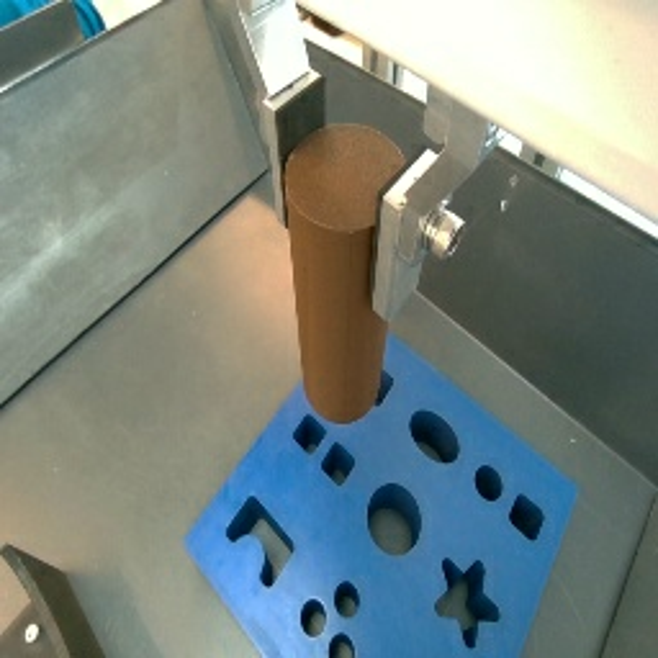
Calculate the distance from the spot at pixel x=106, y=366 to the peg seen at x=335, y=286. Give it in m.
About 0.404 metres
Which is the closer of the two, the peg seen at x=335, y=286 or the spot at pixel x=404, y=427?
The peg seen at x=335, y=286
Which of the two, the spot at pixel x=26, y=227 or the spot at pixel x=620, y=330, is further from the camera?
The spot at pixel x=26, y=227
